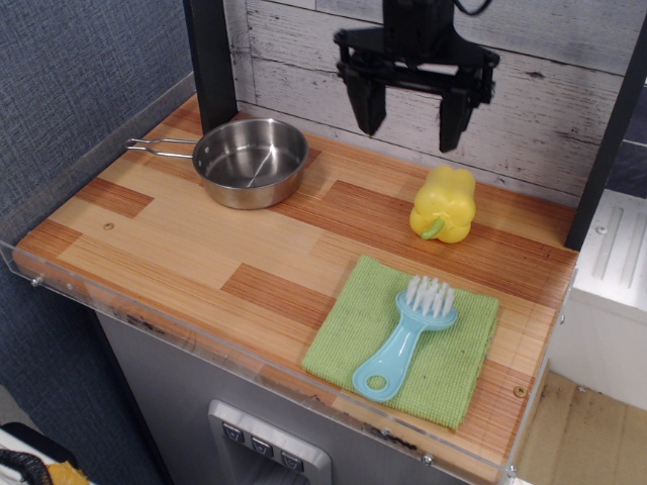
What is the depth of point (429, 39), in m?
0.348
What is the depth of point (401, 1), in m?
0.337
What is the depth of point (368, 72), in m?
0.386
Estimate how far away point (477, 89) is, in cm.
36.2
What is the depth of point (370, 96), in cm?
39.9
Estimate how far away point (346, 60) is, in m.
0.394
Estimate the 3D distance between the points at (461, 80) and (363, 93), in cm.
6.3
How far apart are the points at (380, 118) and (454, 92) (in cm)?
7.7
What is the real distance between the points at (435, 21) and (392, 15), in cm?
2.5
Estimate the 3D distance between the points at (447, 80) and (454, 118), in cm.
2.3
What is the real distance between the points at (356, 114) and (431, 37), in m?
0.077
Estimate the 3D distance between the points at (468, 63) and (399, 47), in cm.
4.1
